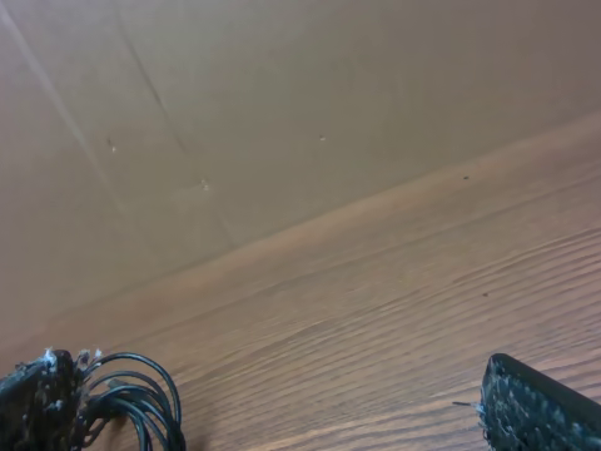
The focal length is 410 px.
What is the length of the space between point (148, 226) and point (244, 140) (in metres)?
0.212

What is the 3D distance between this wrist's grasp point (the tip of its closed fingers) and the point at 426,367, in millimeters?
248

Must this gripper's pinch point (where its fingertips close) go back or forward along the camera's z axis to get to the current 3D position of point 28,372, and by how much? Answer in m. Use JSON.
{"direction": "back", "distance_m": 0.020}

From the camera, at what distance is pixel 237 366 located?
1.315 feet

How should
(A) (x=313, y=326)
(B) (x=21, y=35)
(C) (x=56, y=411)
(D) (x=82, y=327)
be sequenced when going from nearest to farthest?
1. (C) (x=56, y=411)
2. (A) (x=313, y=326)
3. (B) (x=21, y=35)
4. (D) (x=82, y=327)

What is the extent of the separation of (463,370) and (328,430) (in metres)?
0.107

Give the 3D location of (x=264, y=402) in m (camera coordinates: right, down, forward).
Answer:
(-0.031, 0.151, 0.345)

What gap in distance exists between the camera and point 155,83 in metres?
0.563

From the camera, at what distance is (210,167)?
60.9cm

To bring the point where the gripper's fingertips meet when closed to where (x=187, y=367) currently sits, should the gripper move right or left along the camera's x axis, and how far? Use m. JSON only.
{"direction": "left", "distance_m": 0.118}

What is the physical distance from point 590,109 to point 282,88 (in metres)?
0.429

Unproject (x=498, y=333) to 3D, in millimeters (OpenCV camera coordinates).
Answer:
(149, 82, 310)

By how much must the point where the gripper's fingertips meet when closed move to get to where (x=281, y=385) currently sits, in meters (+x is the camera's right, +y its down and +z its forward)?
(-0.014, 0.105, 0.260)

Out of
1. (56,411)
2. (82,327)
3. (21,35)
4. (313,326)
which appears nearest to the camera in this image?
(56,411)

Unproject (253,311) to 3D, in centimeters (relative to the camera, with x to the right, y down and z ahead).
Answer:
(-5.5, 10.0, 47.4)

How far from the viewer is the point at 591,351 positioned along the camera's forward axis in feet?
0.885

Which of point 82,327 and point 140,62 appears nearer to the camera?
point 140,62

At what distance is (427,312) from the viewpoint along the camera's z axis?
1.179 feet

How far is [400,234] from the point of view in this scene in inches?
19.31

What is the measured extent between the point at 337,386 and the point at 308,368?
37 millimetres

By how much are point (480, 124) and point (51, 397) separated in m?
0.615

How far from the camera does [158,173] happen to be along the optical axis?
2.011 feet

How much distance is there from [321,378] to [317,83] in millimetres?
393

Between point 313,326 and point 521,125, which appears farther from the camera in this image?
point 521,125

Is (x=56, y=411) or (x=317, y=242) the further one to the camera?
(x=317, y=242)

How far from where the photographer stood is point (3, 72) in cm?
55.4

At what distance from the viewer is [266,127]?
0.586 metres
